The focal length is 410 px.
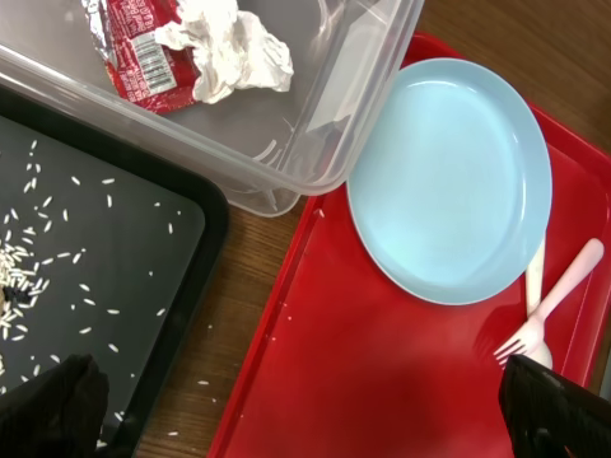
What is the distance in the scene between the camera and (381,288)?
30.9 centimetres

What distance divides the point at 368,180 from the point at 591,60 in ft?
0.89

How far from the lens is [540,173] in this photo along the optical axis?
339 millimetres

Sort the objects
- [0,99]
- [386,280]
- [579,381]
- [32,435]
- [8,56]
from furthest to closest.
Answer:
[579,381] > [386,280] > [0,99] > [8,56] > [32,435]

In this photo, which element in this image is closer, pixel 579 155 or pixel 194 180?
pixel 194 180

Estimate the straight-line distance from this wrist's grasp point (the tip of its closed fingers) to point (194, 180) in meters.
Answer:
0.17

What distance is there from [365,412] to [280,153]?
0.20 m

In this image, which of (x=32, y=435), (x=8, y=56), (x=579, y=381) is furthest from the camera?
(x=579, y=381)

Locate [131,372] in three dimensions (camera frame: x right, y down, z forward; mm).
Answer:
(-106, 88, 251)

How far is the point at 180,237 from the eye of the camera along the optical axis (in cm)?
26.1

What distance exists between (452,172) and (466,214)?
1.41 inches

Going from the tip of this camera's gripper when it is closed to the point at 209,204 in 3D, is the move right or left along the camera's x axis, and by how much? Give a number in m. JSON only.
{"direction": "left", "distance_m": 0.058}

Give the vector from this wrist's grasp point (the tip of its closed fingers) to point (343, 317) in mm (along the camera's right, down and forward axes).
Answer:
(28, 30, 204)

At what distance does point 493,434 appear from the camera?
343mm

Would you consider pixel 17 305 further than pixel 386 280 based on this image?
No

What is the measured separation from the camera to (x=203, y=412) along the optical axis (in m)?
0.27

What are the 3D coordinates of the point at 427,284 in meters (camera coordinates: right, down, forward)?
(0.093, 0.042, 0.316)

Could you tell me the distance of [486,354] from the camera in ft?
1.12

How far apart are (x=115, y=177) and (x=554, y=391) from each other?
244 millimetres

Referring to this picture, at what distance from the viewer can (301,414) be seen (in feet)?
0.94

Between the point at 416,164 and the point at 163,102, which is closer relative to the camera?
the point at 163,102

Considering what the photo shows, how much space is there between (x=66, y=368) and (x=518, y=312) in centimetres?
35.8

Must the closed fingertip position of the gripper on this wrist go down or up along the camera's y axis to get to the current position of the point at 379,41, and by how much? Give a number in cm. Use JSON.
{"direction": "up", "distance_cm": 12.8}

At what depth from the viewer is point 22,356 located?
0.757 feet

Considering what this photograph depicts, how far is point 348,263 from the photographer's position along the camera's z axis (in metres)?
0.30

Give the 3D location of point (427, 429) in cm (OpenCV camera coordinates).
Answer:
(9.5, 15.7, 32.1)

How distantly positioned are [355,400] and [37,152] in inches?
10.38
